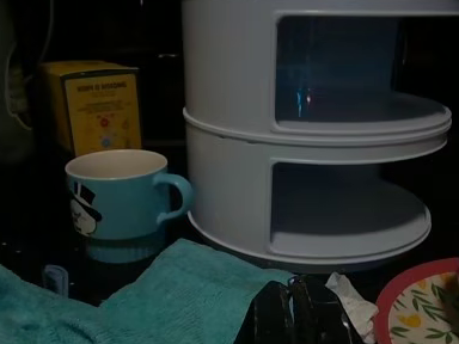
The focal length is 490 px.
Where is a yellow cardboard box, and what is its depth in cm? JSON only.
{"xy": [93, 93], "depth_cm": 42.1}
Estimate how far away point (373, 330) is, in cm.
29.5
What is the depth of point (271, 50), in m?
0.324
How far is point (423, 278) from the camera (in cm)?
34.9
